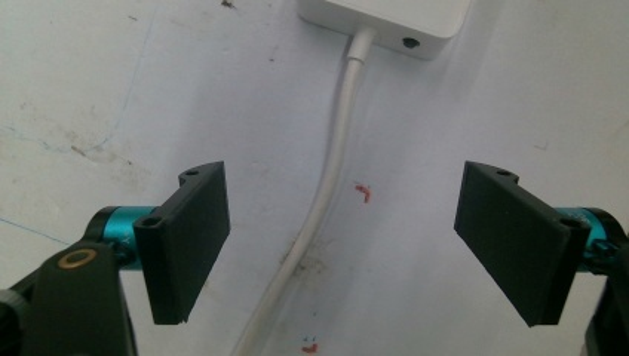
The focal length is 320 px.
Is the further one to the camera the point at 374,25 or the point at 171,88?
the point at 171,88

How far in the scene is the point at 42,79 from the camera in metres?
0.19

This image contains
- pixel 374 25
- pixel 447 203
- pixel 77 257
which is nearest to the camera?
pixel 77 257

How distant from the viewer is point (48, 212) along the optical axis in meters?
0.19

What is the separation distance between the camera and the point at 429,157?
0.597 feet

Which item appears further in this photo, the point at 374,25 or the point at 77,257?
the point at 374,25

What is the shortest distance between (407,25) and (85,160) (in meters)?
0.20

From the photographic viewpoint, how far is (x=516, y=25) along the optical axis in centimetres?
17.8

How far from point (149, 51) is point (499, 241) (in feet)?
0.66

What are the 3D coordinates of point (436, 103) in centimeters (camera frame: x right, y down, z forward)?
(6.9, -4.2, 18.1)

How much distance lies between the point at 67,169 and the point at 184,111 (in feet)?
0.27

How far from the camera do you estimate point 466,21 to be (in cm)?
17.9

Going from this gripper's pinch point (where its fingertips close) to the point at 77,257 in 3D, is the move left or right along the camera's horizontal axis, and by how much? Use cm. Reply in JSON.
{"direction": "left", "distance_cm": 5.8}

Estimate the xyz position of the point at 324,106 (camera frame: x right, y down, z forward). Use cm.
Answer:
(0.5, -4.1, 18.4)

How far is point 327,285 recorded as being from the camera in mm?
186

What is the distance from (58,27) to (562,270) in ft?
0.87

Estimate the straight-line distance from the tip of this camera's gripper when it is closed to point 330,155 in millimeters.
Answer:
72

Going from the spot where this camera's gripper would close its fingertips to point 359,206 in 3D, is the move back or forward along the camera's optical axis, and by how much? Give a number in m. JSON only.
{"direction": "forward", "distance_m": 0.071}

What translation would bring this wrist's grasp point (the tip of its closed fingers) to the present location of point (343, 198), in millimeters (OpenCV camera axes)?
(7, 4, 71)

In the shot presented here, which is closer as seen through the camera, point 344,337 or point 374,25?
point 374,25

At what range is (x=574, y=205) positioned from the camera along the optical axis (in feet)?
0.59

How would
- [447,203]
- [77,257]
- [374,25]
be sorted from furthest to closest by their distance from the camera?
[447,203] > [374,25] > [77,257]

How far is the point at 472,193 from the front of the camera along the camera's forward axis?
10.6 centimetres

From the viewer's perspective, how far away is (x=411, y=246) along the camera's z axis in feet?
0.60

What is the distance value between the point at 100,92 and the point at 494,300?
0.26 meters

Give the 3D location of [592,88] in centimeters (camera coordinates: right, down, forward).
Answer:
(15.4, -5.0, 17.7)

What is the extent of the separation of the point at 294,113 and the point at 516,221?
0.428 feet
